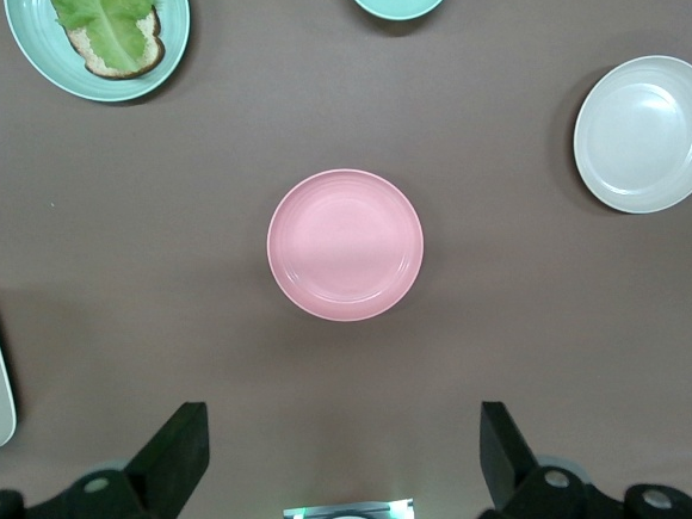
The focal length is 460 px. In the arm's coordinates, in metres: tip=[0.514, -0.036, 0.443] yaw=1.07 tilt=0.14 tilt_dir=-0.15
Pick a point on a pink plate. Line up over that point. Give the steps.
Pink plate: at (345, 246)
Spot straight below the gripper: (349, 210)
Error right in the image ≈ -0.007 m
Error up in the image ≈ -0.048 m
Image right, in the arm's axes = (cos(yaw), sin(yaw)) = (cos(1.07), sin(1.07)) = (0.480, 0.877)
Image up, in the arm's axes = (-sin(yaw), cos(yaw)) = (-0.877, 0.480)
Move = error right × image right + error up × image up = -0.007 × (0.480, 0.877) + (-0.048) × (-0.877, 0.480) = (0.039, -0.029) m
New position = tip + move = (0.514, -0.036) + (0.039, -0.029) = (0.553, -0.065) m
Distance to move = √(0.039² + (-0.029)²) = 0.049 m
Lined up before the move (within 0.02 m)? 0.049 ≥ 0.02, so no
